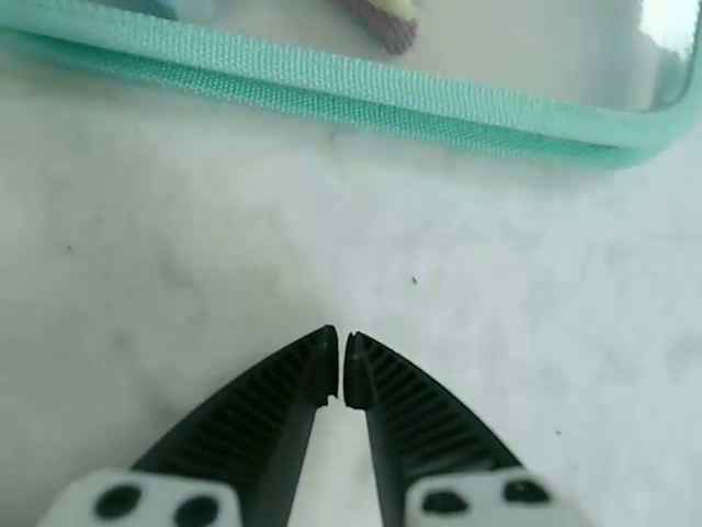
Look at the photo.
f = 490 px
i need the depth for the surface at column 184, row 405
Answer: around 14.2 cm
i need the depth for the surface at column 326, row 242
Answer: around 15.2 cm
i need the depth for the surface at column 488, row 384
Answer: around 15.4 cm
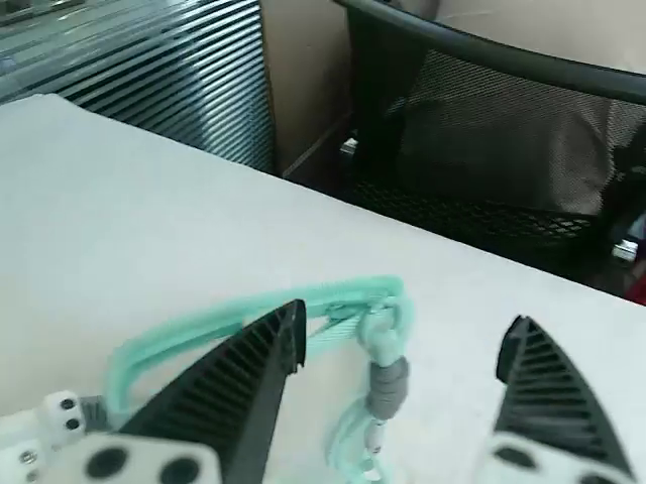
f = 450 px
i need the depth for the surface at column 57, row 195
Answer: around 51.7 cm
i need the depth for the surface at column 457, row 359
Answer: around 40.3 cm
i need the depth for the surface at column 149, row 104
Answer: around 94.3 cm
